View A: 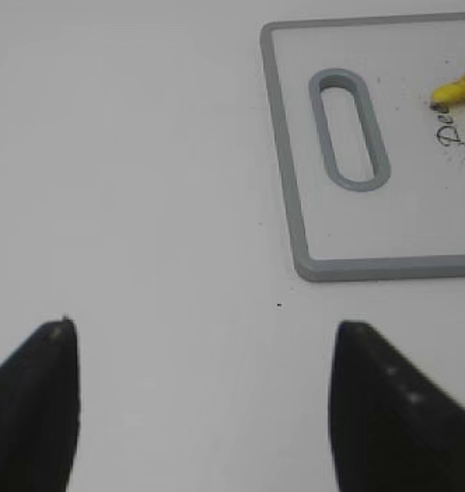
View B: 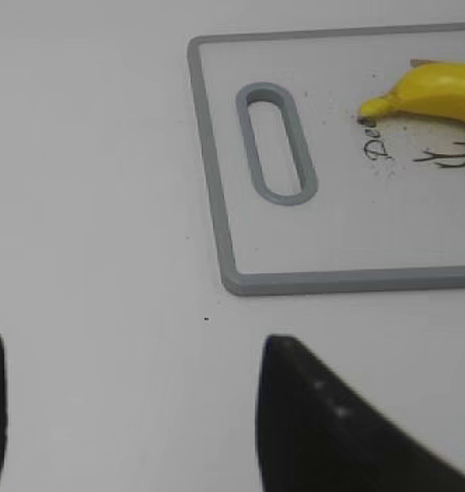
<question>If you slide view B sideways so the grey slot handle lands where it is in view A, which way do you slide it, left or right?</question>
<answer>Right</answer>
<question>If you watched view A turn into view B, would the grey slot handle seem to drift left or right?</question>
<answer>Left</answer>
